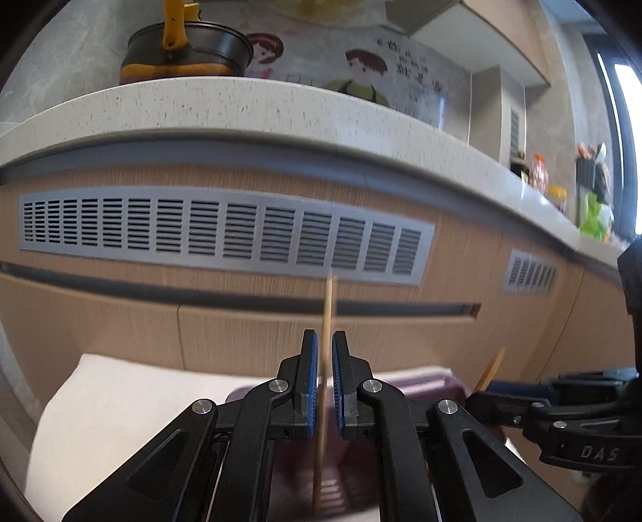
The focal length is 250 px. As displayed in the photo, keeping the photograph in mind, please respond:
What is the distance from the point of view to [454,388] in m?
0.169

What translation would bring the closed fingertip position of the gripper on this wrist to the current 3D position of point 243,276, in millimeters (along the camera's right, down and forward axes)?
(-79, -30, 111)

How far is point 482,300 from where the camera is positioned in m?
0.343

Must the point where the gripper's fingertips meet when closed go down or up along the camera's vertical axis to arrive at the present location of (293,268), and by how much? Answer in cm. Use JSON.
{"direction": "up", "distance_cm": 3.8}

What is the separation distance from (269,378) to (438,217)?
0.292m

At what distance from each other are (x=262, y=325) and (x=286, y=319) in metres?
0.029

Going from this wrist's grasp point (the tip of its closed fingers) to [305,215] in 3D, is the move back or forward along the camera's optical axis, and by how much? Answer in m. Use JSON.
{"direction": "forward", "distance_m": 0.106}

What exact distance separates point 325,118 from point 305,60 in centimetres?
71.6

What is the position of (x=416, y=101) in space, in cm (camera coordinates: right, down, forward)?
(36.0, -65.0, 72.7)

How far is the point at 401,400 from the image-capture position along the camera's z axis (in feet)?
0.231

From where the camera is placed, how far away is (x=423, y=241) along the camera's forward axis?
0.278 metres

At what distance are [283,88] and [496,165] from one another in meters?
0.269

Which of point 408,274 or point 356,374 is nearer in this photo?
point 356,374

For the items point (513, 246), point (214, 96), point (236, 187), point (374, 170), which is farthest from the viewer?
point (513, 246)

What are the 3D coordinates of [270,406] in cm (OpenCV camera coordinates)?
(-1.7, 4.4, 7.0)

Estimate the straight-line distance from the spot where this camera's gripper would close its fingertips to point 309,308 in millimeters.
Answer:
151

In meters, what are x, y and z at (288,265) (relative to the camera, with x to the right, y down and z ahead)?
(-0.034, -0.006, 0.249)

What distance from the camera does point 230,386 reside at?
0.260 metres

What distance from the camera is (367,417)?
68 millimetres

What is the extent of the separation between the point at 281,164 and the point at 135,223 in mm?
162

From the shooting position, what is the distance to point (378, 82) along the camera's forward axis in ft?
2.222

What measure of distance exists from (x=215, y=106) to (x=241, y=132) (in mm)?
35

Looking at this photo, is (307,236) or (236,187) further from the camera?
(307,236)

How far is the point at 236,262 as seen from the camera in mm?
235

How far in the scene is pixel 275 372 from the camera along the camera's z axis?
0.290m

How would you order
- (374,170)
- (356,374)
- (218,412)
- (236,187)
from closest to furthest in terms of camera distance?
(218,412) < (356,374) < (236,187) < (374,170)

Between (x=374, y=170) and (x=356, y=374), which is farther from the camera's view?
(x=374, y=170)
